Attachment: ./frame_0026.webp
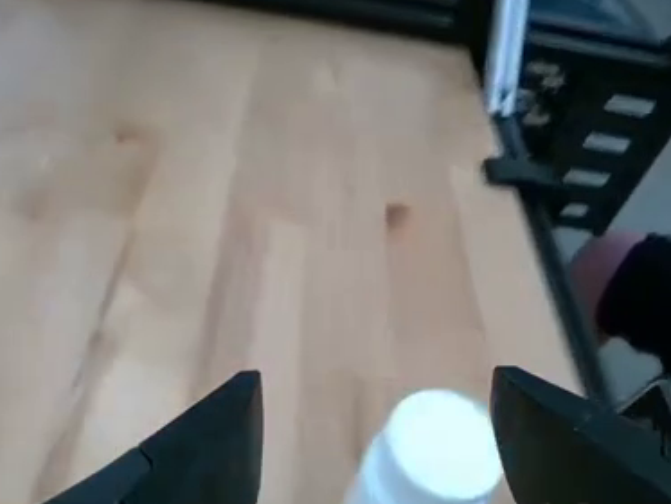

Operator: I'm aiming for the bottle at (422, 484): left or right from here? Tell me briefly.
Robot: Right, I think.
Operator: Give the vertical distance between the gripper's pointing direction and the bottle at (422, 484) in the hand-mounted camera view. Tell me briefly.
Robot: Target offset 5.2 cm down.
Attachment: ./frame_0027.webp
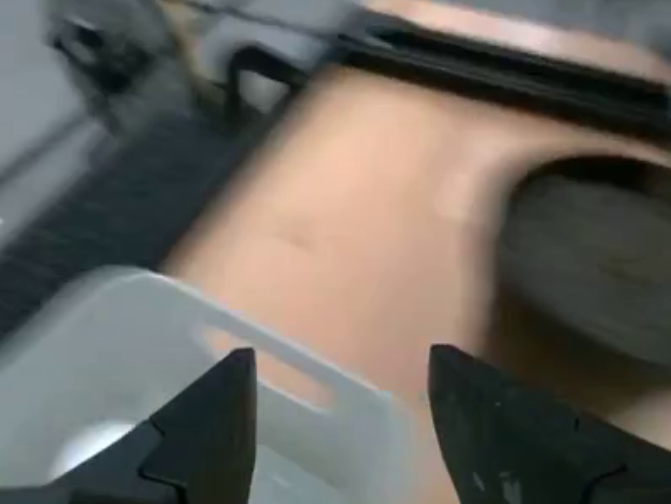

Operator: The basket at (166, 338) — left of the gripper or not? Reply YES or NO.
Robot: YES
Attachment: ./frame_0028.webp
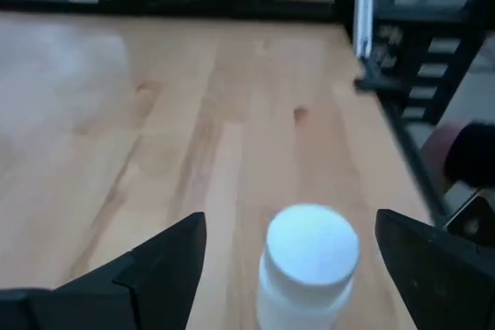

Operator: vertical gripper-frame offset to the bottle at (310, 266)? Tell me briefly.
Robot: Target offset 1.3 cm down.
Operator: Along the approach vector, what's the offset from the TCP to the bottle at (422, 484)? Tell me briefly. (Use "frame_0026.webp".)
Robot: Estimated 3.7 cm.
